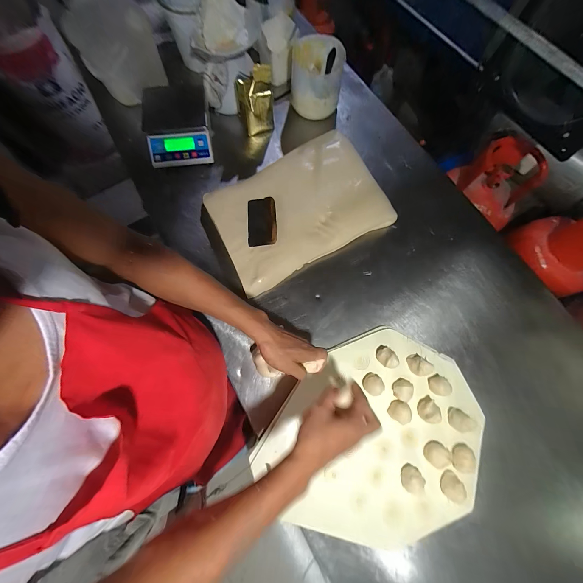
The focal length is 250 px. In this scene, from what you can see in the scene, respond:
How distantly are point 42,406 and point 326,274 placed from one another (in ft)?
1.920

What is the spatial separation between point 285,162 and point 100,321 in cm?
69.9

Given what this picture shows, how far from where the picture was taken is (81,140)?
158.0 centimetres

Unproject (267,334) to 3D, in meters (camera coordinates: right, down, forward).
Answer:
(-0.042, 0.074, 0.430)

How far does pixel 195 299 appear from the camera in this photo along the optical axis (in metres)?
0.412

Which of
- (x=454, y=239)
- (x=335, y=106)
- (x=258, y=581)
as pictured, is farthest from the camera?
(x=258, y=581)

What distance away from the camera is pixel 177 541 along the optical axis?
0.961 ft

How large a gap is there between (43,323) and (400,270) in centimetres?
71.6

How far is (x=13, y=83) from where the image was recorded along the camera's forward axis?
1.388m

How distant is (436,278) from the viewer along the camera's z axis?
69.4 centimetres

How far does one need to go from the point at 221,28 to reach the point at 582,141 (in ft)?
3.341

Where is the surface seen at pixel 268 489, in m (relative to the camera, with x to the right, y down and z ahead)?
(-0.030, 0.256, 0.325)

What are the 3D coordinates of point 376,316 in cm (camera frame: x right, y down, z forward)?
(22.1, 6.5, 65.6)

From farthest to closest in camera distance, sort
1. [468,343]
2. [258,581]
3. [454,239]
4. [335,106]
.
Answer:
[258,581]
[335,106]
[454,239]
[468,343]

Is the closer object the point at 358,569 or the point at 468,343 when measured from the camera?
the point at 358,569

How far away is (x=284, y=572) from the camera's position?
114.8cm

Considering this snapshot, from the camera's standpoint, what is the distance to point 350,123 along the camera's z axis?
0.894m

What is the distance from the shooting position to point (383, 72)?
1.715 meters

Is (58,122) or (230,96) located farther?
(58,122)

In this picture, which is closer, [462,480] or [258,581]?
[462,480]

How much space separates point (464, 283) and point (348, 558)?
0.692 metres

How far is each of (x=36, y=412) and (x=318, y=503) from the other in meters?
0.522

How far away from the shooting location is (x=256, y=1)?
85.2cm
